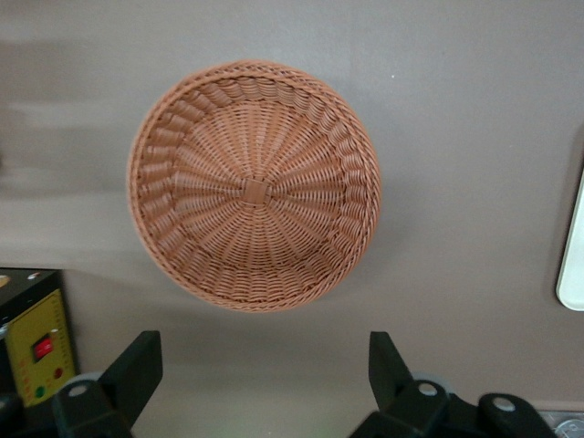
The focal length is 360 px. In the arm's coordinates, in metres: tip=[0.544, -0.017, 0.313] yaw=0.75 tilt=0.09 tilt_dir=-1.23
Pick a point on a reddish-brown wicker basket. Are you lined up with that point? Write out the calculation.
Reddish-brown wicker basket: at (255, 186)
Going straight down, the gripper lands at: (292, 206)
Error right in the image ≈ -0.047 m
Error up in the image ≈ 0.026 m
Image right, in the arm's axes = (cos(yaw), sin(yaw)) = (cos(0.75), sin(0.75)) = (0.732, 0.682)
Image up, in the arm's axes = (-sin(yaw), cos(yaw)) = (-0.682, 0.732)
Move = error right · image right + error up · image up = -0.047 · (0.732, 0.682) + 0.026 · (-0.682, 0.732) = (-0.052, -0.013) m
New position = tip + move = (0.544, -0.017) + (-0.052, -0.013) = (0.492, -0.030) m
Length of the move = √((-0.052)² + (-0.013)²) = 0.054 m
Lined up (within 0.02 m)? 0.054 ≥ 0.02, so no
